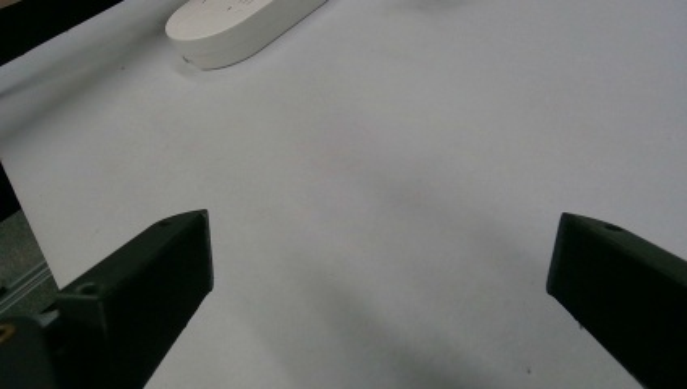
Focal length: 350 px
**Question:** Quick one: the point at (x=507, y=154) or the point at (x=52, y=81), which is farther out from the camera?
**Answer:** That would be the point at (x=52, y=81).

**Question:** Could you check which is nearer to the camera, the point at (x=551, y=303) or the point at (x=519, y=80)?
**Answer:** The point at (x=551, y=303) is nearer the lens.

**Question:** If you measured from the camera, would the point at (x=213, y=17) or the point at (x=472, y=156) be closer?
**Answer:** The point at (x=472, y=156), it seems.

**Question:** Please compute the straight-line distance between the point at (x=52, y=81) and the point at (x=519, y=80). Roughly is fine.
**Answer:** I get 18 inches.

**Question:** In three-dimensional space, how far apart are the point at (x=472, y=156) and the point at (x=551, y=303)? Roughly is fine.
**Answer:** approx 3 inches

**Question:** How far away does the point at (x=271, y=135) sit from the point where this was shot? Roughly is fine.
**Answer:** Close to 9 inches.

